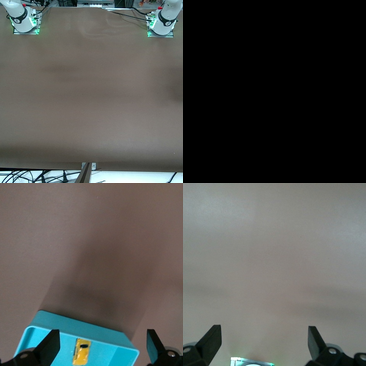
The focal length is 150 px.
Distance from the fingertips to the car @ column 82, row 352: 35.0 cm.
